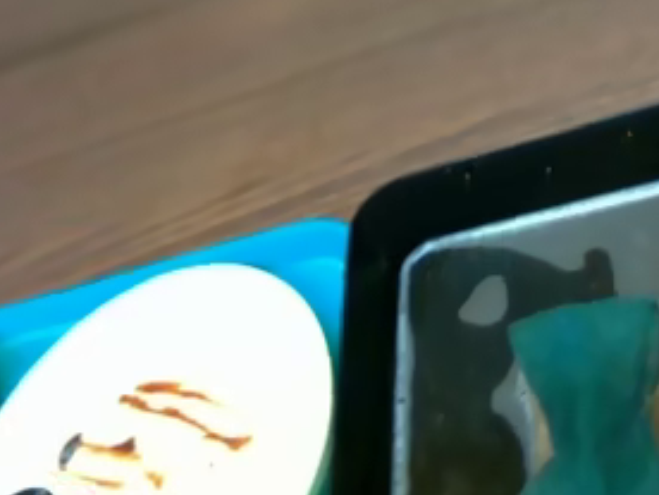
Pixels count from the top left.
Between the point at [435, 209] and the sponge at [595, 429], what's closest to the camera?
The sponge at [595, 429].
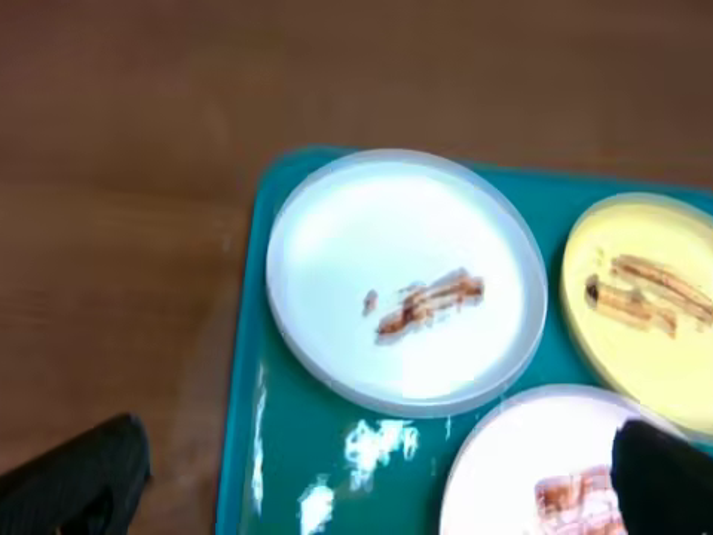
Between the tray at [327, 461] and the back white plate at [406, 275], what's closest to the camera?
The tray.
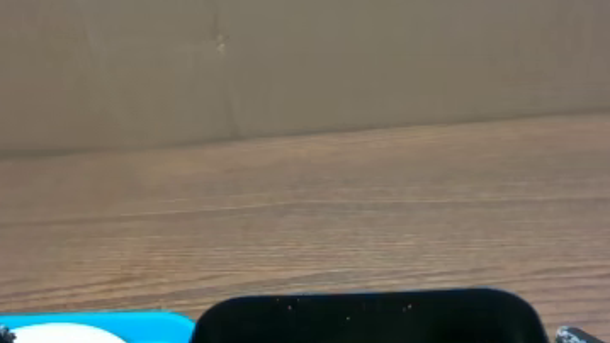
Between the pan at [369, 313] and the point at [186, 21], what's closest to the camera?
The pan at [369, 313].
